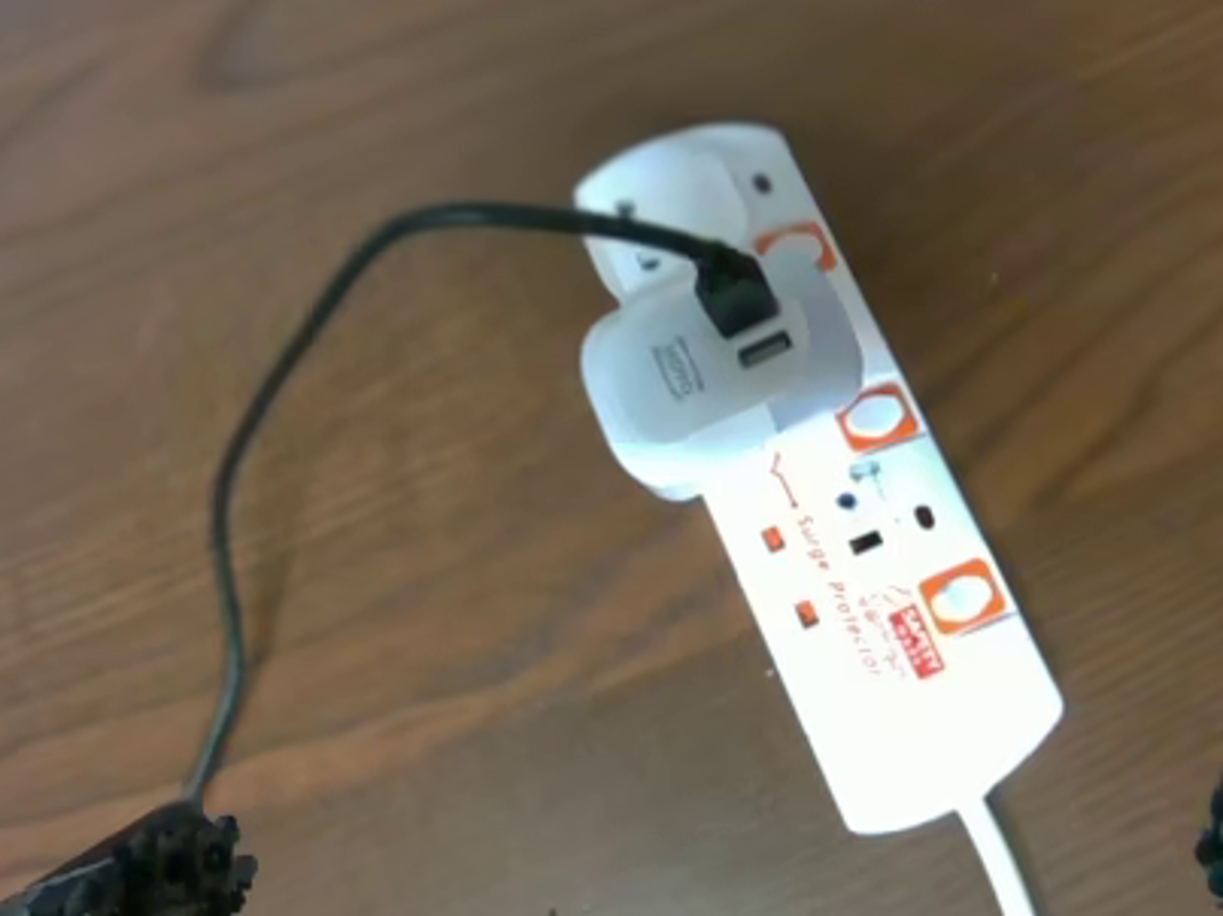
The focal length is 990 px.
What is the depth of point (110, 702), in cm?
31.9
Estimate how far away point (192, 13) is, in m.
0.369
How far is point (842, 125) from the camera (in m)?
0.322
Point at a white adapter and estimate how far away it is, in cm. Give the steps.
Location: (799, 447)
Opposite edges: (765, 640), (978, 532)
Apparent size = √((978 - 765)² + (640 - 532)²) = 239 px
Physical size ≈ 6.6 cm
Distance = focal length × physical size / apparent size = 990 × 6.6 / 239 = 27.3 cm
